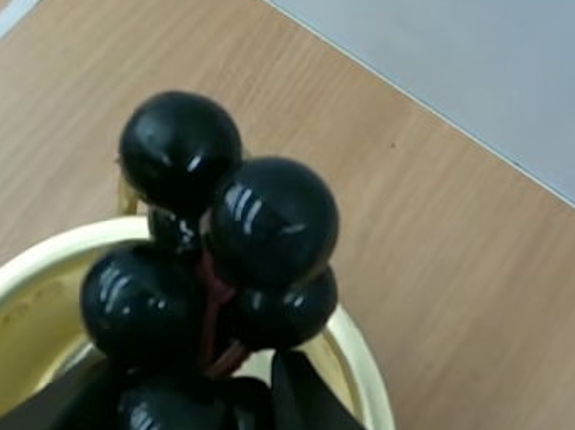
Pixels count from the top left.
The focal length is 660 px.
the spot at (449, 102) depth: 12.6 inches
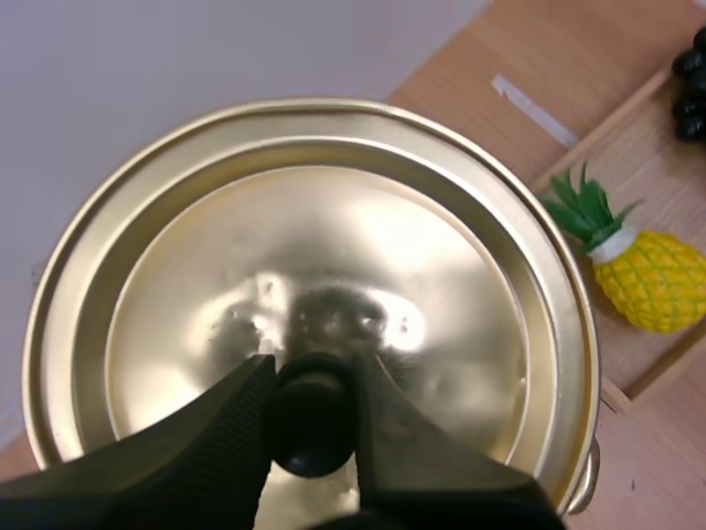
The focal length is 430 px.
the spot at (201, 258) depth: 6.2 inches
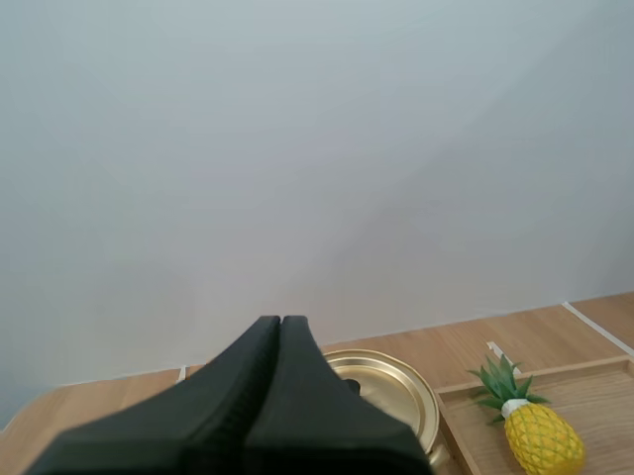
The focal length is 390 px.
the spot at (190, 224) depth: 19.6 inches
